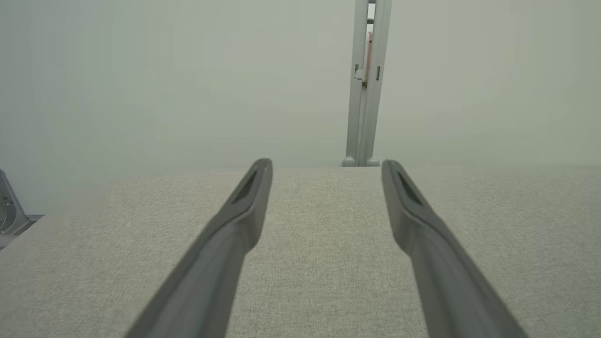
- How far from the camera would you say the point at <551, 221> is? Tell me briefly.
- Close to 33 centimetres.
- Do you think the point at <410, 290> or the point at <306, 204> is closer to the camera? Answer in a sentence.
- It's the point at <410, 290>.
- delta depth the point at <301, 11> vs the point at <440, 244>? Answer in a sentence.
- The point at <301, 11> is farther by 56 centimetres.
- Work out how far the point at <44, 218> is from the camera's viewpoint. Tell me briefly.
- Around 39 centimetres.
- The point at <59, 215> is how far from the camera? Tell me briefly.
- 39 centimetres, roughly.
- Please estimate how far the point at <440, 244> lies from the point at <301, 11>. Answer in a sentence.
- That's roughly 68 centimetres.
